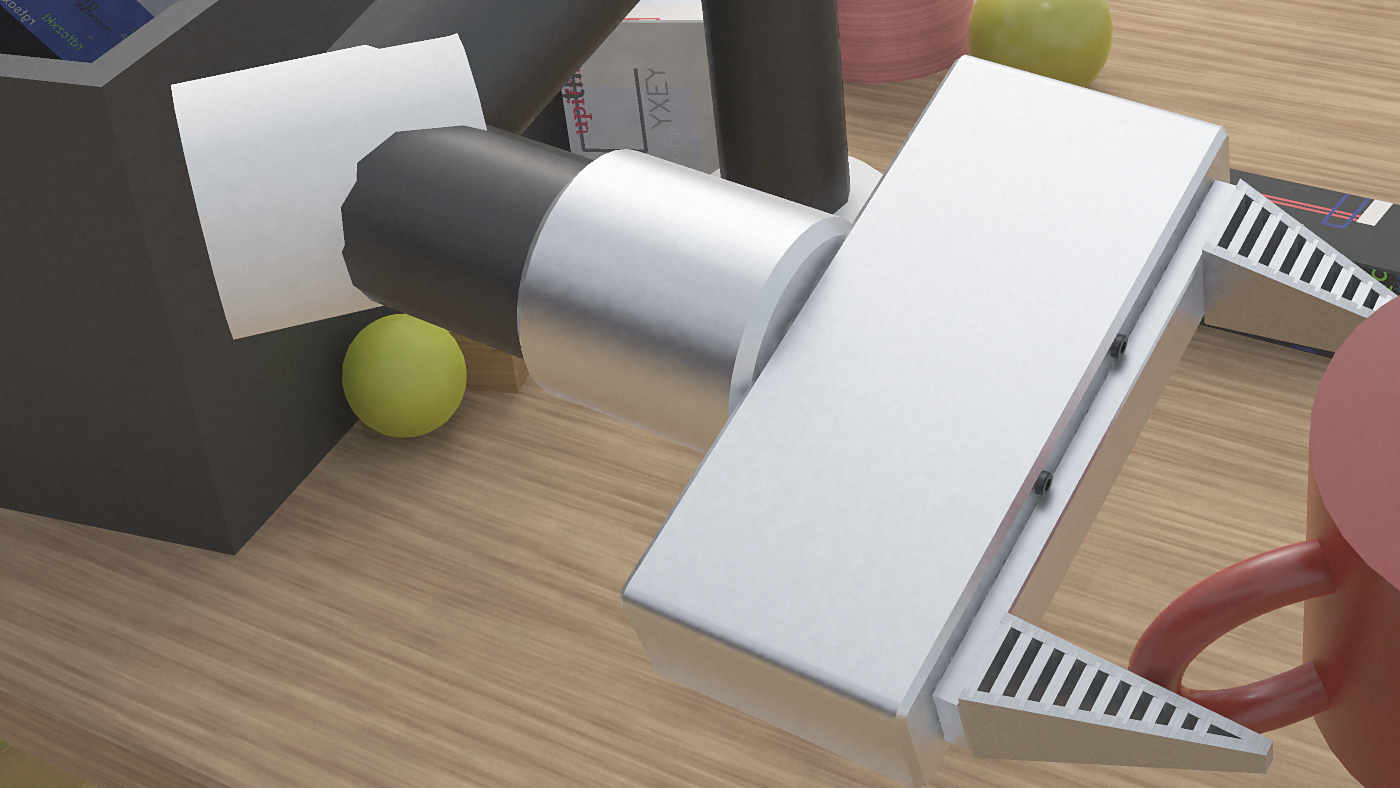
[request] Which is the more distant of the ball at (404, 376) and the surface at (1048, 379)?
[reply] the ball at (404, 376)
[request] Which is the more distant of the mug at (1321, 569) and the surface at (833, 67)?
[reply] the surface at (833, 67)
[request] Which is the more distant of the surface at (581, 34) and the surface at (331, 38)?
[reply] the surface at (331, 38)
[request] Which is the more distant of the surface at (742, 55) and the surface at (761, 319)?
[reply] the surface at (742, 55)
